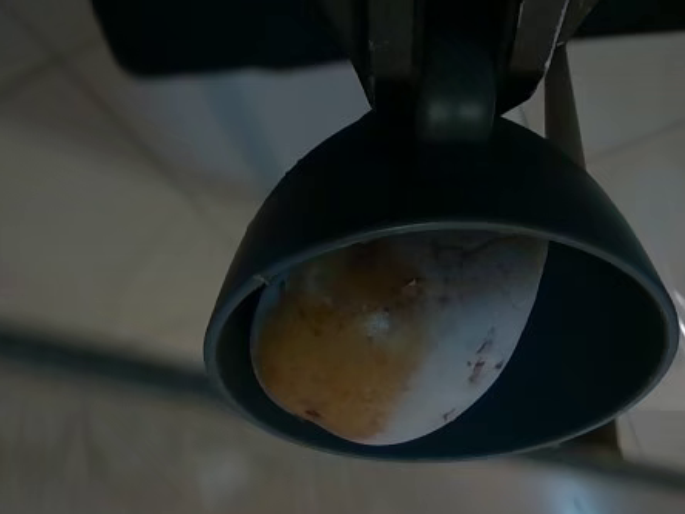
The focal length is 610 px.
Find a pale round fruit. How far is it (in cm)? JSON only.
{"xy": [383, 335], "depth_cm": 10.9}
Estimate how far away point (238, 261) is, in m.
0.105
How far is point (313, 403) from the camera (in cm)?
11.7
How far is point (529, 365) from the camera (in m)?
0.153
